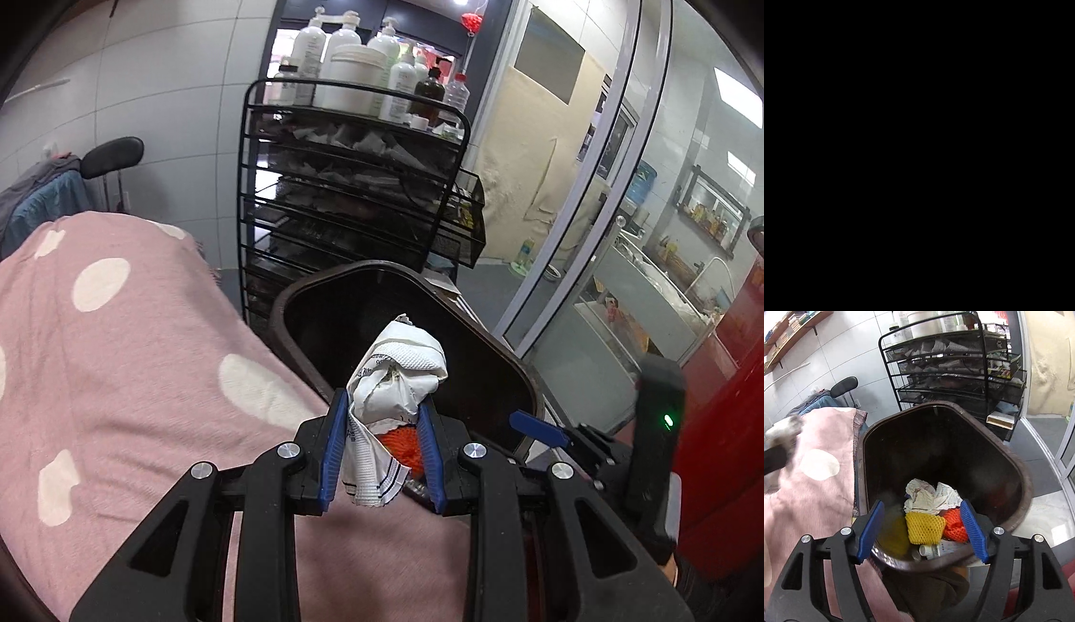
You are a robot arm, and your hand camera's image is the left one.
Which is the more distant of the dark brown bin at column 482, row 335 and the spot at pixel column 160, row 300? The dark brown bin at column 482, row 335.
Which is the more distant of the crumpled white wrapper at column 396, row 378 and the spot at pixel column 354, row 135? The spot at pixel column 354, row 135.
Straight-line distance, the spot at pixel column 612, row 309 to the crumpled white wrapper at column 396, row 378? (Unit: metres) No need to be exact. 1.04 metres.
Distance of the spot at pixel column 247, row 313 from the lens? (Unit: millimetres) 863 millimetres.
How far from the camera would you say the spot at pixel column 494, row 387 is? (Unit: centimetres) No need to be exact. 34 centimetres.
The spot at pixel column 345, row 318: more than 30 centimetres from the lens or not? Yes.
